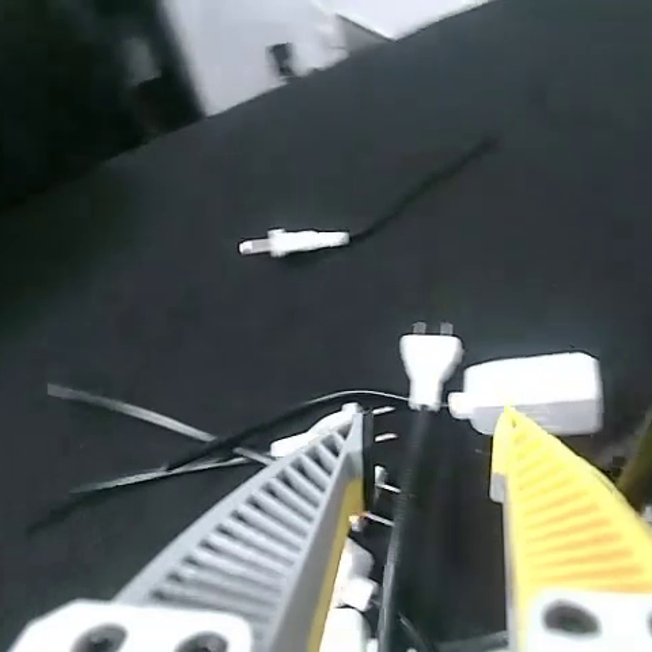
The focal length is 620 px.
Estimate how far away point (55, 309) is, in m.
0.341
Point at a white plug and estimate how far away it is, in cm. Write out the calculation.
Position in the image: (431, 356)
Opposite edges: (431, 334), (431, 410)
Size in pixels = 410 - 334 = 76 px
Actual size: about 3.5 cm
Depth = focal length * actual size / size in pixels = 620 * 3.5 / 76 = 28.6 cm
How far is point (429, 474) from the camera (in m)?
0.250
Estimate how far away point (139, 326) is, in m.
0.324
